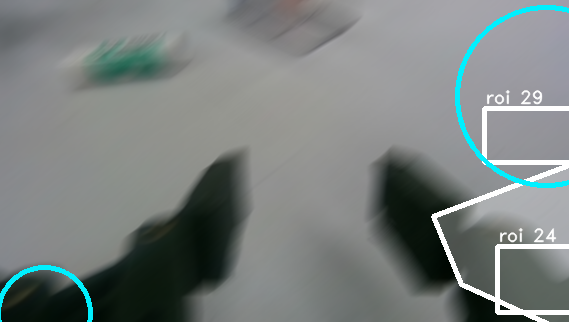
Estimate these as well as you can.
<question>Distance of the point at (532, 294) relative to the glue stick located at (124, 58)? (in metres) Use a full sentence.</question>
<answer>As the crow flies, the glue stick located at (124, 58) to the point at (532, 294) is 0.281 metres.</answer>
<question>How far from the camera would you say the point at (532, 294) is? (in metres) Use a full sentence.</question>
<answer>From the lens, the point at (532, 294) is about 0.049 metres away.</answer>
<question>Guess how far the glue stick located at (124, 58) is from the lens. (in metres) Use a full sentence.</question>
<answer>In this image, the depth of the glue stick located at (124, 58) is roughly 0.241 metres.</answer>
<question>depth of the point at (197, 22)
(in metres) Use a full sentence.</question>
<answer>From where the picture was taken, the point at (197, 22) is about 0.310 metres away.</answer>
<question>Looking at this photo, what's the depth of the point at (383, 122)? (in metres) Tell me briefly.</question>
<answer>The depth of the point at (383, 122) is 0.187 metres.</answer>
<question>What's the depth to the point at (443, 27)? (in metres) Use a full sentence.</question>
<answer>The range from the camera to the point at (443, 27) is 0.246 metres.</answer>
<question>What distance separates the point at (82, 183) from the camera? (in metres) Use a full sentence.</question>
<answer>In this image, the depth of the point at (82, 183) is roughly 0.186 metres.</answer>
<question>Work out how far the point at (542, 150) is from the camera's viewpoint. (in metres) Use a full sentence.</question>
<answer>The image puts the point at (542, 150) at a depth of 0.159 metres.</answer>
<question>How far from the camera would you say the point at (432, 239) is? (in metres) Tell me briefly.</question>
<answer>The point at (432, 239) is at a depth of 0.070 metres.</answer>
